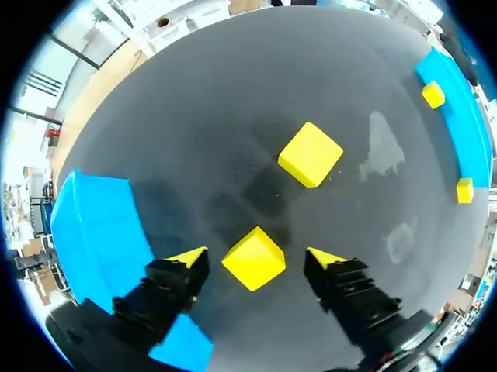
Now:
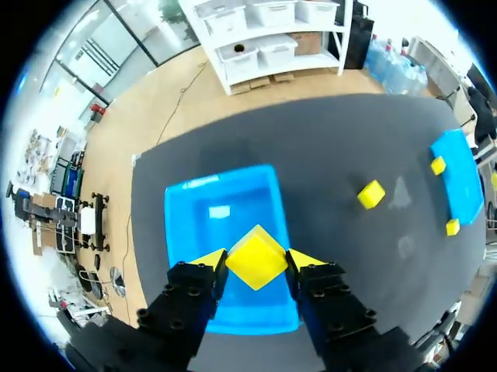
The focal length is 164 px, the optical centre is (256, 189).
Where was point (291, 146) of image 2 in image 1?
[150, 110]
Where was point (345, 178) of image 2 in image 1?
[244, 132]
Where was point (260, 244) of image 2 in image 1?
moved
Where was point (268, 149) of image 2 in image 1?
[125, 127]
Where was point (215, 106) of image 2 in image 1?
hidden
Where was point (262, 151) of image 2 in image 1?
[120, 134]
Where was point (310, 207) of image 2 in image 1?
[180, 207]
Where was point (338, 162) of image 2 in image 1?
[227, 105]
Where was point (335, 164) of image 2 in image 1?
[220, 111]
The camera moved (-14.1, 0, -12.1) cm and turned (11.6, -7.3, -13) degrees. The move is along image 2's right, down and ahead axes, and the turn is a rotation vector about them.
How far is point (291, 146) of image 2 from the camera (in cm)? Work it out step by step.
Match in image 1: (150, 110)
Lens distortion: too large to triangulate
Depth by eye ≈ 28.6 cm
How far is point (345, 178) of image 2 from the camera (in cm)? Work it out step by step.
Match in image 1: (244, 132)
Lens distortion: too large to triangulate
Depth by eye ≈ 25.4 cm
